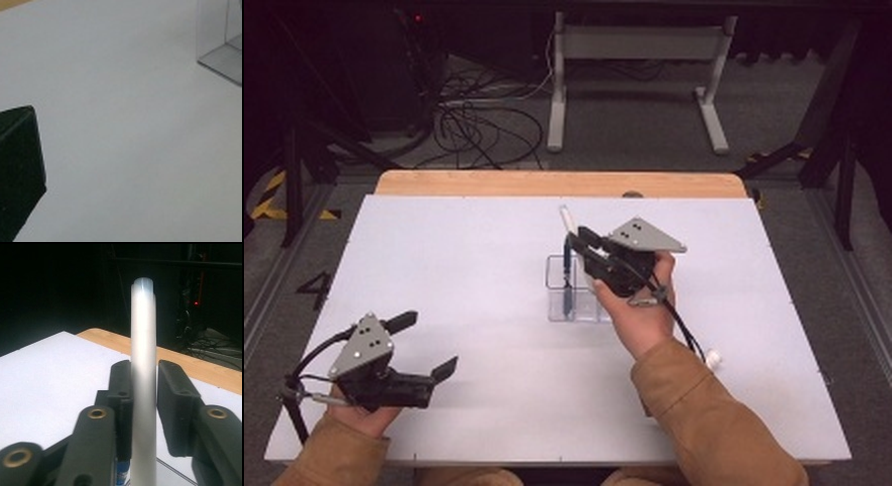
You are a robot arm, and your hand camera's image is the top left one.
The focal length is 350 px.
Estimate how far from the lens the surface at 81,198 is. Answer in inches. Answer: 8.4 in from the camera.
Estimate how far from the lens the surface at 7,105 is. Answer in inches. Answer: 11.5 in from the camera.
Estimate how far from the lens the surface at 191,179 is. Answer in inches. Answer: 8.3 in from the camera.
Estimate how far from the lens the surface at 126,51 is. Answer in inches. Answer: 13.1 in from the camera.
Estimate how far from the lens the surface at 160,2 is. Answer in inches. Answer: 16.0 in from the camera.
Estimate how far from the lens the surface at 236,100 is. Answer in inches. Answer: 10.3 in from the camera.
